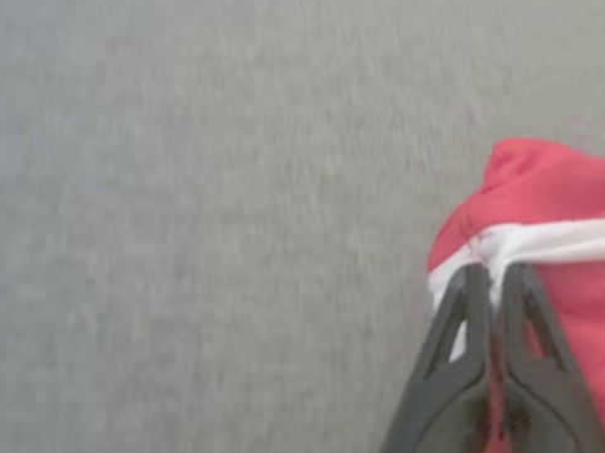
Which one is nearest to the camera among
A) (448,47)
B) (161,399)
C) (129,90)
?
(161,399)

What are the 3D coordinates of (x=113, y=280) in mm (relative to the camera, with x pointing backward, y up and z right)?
(-148, -12, -39)

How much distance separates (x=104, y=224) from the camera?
15.8cm

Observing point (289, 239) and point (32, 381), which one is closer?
point (32, 381)

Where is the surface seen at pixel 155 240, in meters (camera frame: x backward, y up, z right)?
(-0.155, -0.003, -0.032)

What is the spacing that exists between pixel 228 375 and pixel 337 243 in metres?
0.042

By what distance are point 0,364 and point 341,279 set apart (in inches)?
2.68

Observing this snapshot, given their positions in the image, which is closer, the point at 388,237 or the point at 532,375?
the point at 532,375

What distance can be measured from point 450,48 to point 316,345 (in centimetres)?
13.2

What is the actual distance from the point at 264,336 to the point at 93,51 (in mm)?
108

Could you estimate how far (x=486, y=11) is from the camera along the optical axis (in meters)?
0.244

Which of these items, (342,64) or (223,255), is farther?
(342,64)

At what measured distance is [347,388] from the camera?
133 millimetres

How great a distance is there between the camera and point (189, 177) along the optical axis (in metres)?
0.168

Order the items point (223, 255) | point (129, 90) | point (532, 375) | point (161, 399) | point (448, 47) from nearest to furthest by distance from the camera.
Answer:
point (532, 375) < point (161, 399) < point (223, 255) < point (129, 90) < point (448, 47)

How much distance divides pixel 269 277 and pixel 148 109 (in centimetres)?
6.5

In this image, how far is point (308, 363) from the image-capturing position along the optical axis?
0.136 meters

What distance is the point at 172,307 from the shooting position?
0.472 ft

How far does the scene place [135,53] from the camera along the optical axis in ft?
0.656

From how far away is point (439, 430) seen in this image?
7.1cm

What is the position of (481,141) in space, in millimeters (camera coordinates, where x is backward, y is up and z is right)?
(-184, 27, 55)

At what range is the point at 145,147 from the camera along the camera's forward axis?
0.174 m

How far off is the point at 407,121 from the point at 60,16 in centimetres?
10.9
